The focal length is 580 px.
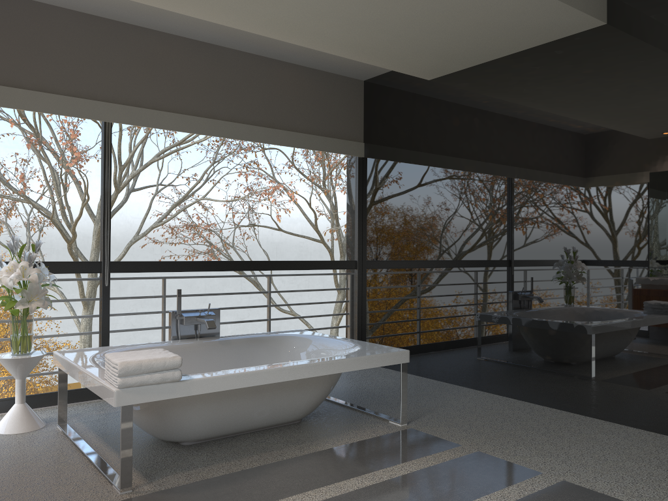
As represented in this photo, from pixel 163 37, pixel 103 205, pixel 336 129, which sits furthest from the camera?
pixel 336 129

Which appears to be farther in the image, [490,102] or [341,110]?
[341,110]

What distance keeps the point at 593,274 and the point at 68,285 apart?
15.7 ft

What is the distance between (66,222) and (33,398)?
12.2 meters

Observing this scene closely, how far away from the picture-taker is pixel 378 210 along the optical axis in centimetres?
595

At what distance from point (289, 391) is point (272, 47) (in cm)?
312

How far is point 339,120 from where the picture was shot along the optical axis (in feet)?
19.6

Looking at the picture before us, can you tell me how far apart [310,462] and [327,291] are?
4.66 m

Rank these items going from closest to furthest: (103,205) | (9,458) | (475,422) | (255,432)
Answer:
(9,458) → (255,432) → (475,422) → (103,205)

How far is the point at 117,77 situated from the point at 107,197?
96 centimetres

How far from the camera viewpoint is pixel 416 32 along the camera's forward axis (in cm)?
426

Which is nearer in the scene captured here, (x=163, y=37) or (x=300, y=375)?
(x=300, y=375)

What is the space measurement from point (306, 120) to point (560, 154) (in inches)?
97.0

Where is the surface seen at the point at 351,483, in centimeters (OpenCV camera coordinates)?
(9, 120, 292)

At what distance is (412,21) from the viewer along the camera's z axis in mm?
4057

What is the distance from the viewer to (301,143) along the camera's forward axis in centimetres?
566

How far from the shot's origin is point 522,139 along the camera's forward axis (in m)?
4.60

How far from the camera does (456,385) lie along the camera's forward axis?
508 cm

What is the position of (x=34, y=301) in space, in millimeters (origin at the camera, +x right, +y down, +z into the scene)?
(-1939, 365, 3751)

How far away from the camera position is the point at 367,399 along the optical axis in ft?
15.0

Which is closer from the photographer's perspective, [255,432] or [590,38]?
[255,432]

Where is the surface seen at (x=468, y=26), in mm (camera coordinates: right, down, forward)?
(957, -1558, 4129)

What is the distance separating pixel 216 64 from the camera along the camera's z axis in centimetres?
513
